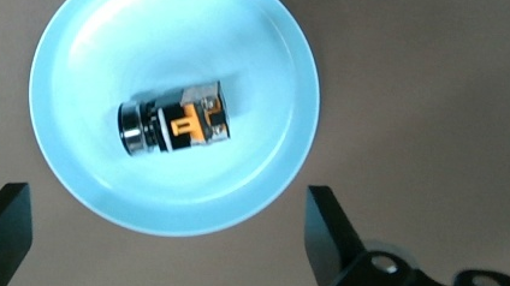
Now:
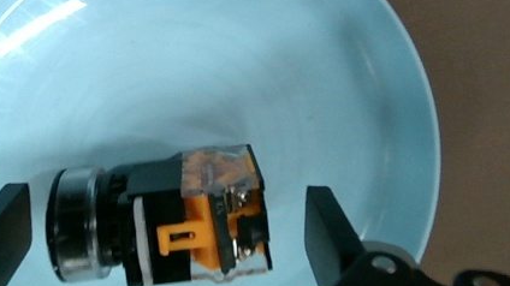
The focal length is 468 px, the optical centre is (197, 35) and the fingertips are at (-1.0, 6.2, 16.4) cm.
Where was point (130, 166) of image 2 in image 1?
[156, 97]
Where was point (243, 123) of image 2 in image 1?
[215, 70]
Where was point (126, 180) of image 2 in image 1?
[154, 103]
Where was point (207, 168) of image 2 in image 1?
[195, 93]
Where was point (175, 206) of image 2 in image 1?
[178, 110]
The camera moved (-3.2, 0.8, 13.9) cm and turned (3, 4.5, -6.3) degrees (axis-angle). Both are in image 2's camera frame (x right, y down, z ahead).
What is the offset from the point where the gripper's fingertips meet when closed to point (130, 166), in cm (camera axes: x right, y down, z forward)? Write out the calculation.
Match in image 1: (156, 97)
Lens distortion: small
Without the rotation = (156, 97) rotated by (-3, -4.5, 6.3) degrees = (110, 116)
Shift in y = 116 - 166 = -50 px
Pixels from centre = 116 - 35 = 81 px
Depth = (focal length · move down - pixels from centre · move ahead) / shift = (468 · 0.8 - 81 · 13.9) / (-50) = (374.4 - 1125.9) / (-50) = -751.5 / (-50) = 15.0 cm
Right of the camera = (x - centre x) · depth / focal length = (130 - 197) · 15.0 / 468 = -2.1 cm
Down from the camera = (y - centre y) · depth / focal length = (166 - 35) · 15.0 / 468 = 4.2 cm
Offset = (right, down, depth) - fingertips = (-2.1, 4.2, 15.0) - (-1.0, 6.2, 16.4) = (-1.1, -2.0, -1.4) cm
If I closed now, would that point be between the fingertips? no
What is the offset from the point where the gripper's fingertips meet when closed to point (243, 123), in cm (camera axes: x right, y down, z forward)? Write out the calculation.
Match in image 1: (215, 70)
Lens distortion: small
Without the rotation = (215, 70) rotated by (-3, -4.5, 6.3) degrees = (173, 94)
Shift in x = 173 - 243 = -70 px
Pixels from centre = 173 - 197 = -24 px
Depth = (focal length · move right - pixels from centre · move ahead) / shift = (468 · (-3.2) - (-24) · 13.9) / (-70) = (-1497.6 - (-333.6)) / (-70) = -1164 / (-70) = 16.6 cm
Right of the camera = (x - centre x) · depth / focal length = (243 - 197) · 16.6 / 468 = 1.6 cm
Down from the camera = (y - centre y) · depth / focal length = (123 - 35) · 16.6 / 468 = 3.1 cm
Offset = (right, down, depth) - fingertips = (1.6, 3.1, 16.6) - (-1.0, 6.2, 16.4) = (2.6, -3.1, 0.2) cm
If I closed now, would that point be between the fingertips? no
